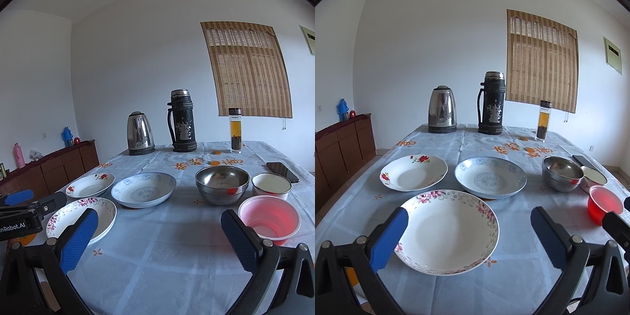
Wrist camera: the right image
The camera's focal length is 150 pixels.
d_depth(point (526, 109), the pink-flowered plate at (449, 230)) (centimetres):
171.7
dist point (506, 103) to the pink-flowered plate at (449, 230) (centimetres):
199.1
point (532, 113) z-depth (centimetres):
195.8
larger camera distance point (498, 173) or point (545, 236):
point (498, 173)
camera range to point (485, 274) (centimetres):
15.8
